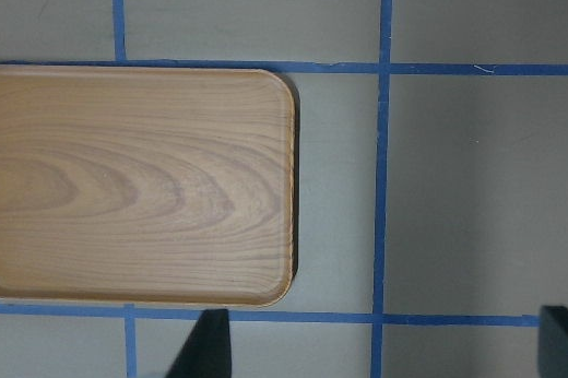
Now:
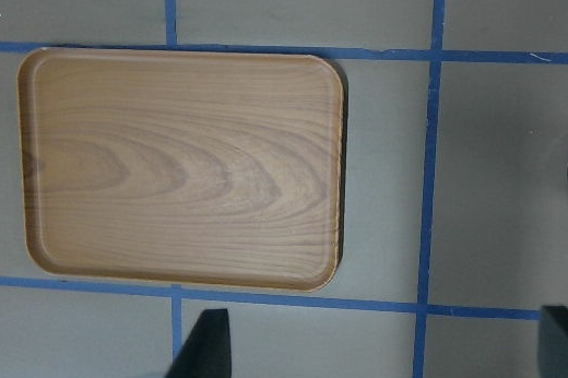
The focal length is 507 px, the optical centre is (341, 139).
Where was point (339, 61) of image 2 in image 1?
[289, 75]
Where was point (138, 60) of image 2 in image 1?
[86, 77]
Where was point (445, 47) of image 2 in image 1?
[392, 60]
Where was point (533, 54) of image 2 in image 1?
[477, 66]
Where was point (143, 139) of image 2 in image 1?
[92, 156]
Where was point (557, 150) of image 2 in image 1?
[503, 158]
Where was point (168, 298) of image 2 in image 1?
[121, 319]
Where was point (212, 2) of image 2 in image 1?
[161, 18]
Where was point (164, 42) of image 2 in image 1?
[112, 57]
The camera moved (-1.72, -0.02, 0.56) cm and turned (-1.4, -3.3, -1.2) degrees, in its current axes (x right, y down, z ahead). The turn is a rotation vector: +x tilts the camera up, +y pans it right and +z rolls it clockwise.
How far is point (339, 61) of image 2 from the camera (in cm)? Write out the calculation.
In image 1: (289, 75)
Lens distortion: small
Without the rotation = (289, 75) rotated by (1.4, 3.3, 1.2) degrees = (320, 62)
Parallax in x = 320 - 339 = -19 px
Pixels from centre = 320 - 341 = -21 px
Depth = (focal length * move right - pixels from centre * move ahead) / parallax = (507 * (-1.72) - (-21) * 0.56) / (-19) = (-872.04 - (-11.76)) / (-19) = -860.28 / (-19) = 45.3 cm
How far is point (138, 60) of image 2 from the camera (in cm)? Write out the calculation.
In image 1: (86, 77)
Lens distortion: small
Without the rotation = (86, 77) rotated by (1.4, 3.3, 1.2) degrees = (122, 61)
Parallax in x = 122 - 138 = -16 px
Pixels from centre = 122 - 341 = -219 px
Depth = (focal length * move right - pixels from centre * move ahead) / parallax = (507 * (-1.72) - (-219) * 0.56) / (-16) = (-872.04 - (-122.64)) / (-16) = -749.4 / (-16) = 46.8 cm
